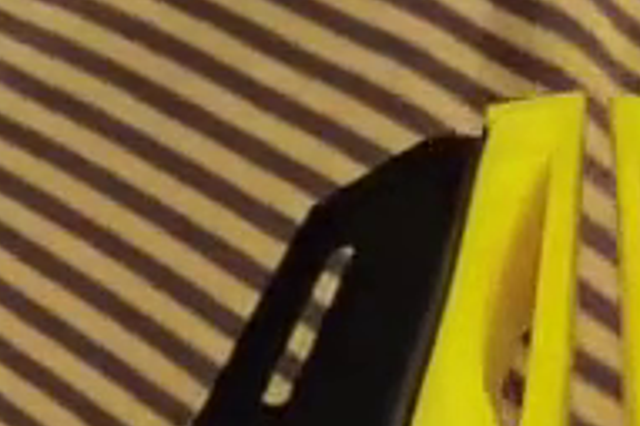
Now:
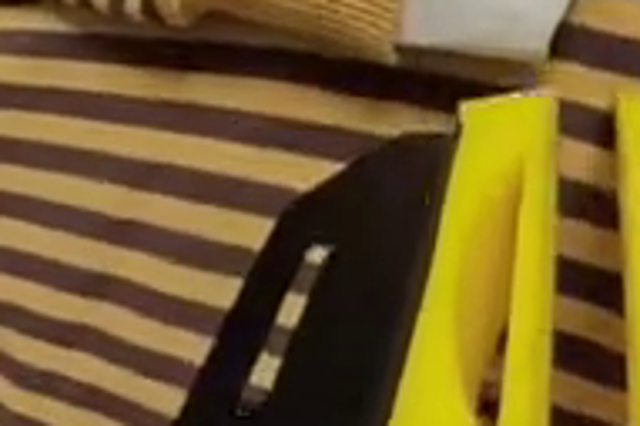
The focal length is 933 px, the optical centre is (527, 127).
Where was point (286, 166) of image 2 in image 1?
[37, 290]
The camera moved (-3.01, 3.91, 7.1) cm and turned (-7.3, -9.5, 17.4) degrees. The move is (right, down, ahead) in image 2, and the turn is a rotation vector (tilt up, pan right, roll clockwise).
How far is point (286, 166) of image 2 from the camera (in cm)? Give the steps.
Match in image 1: (37, 290)
Lens distortion: too large to triangulate
Depth by eye ≈ 19.4 cm
